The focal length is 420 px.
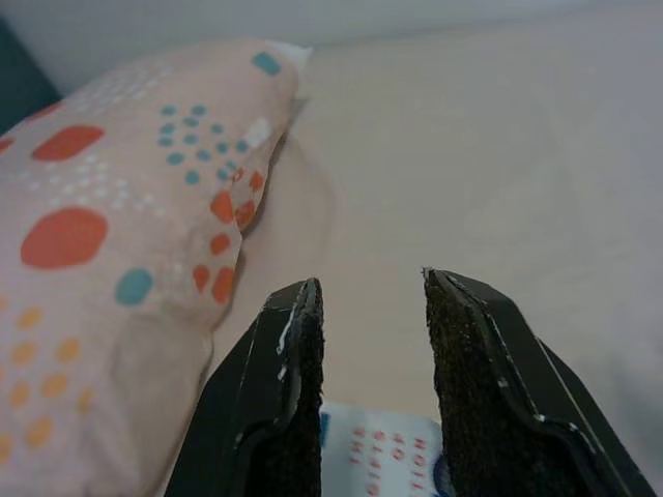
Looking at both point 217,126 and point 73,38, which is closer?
point 217,126

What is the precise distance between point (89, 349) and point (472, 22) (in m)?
0.850

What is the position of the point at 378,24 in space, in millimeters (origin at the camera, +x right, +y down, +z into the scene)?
(85, -437, 819)

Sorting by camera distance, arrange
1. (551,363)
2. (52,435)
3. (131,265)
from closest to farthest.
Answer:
1. (551,363)
2. (52,435)
3. (131,265)

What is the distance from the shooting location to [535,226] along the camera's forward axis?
454mm

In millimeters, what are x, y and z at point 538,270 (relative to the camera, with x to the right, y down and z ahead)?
(201, 22, 417)

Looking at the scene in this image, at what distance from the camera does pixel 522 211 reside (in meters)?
0.470

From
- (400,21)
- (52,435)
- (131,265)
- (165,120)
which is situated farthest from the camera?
(400,21)

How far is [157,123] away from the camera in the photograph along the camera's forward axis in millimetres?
421

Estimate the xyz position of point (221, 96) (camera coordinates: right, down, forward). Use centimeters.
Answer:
(-12.9, -17.2, 47.9)

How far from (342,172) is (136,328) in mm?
336

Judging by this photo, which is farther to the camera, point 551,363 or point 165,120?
point 165,120

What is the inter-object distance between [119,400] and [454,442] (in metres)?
0.280

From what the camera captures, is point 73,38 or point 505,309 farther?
point 73,38

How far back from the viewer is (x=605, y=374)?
34.0 cm

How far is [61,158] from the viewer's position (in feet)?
1.237

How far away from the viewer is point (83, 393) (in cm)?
27.8

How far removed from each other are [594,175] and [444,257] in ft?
0.694

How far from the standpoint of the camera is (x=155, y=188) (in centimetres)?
37.7

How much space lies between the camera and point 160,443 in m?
0.317

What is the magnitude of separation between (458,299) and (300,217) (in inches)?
17.55

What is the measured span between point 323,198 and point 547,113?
0.335 meters

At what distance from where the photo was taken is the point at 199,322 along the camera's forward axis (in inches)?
15.25
